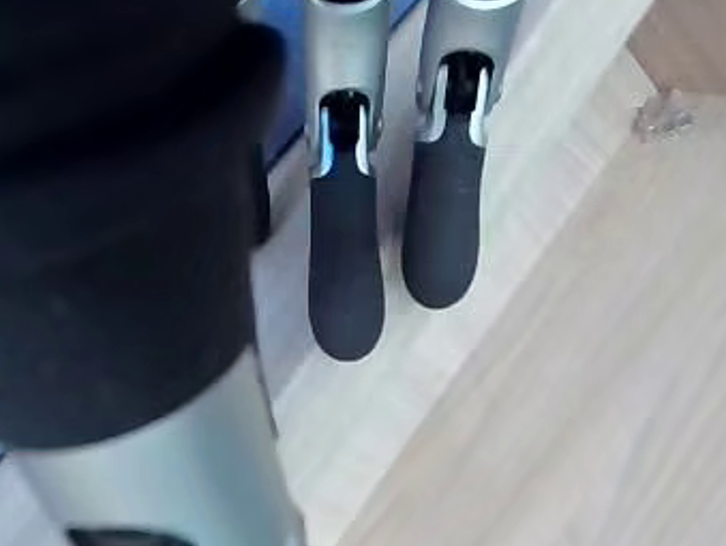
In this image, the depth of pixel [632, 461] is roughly 0.465 m.
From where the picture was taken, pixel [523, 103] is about 0.147 m away.
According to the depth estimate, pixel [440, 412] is 0.574 m from the camera.
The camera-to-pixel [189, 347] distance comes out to 0.056 m.
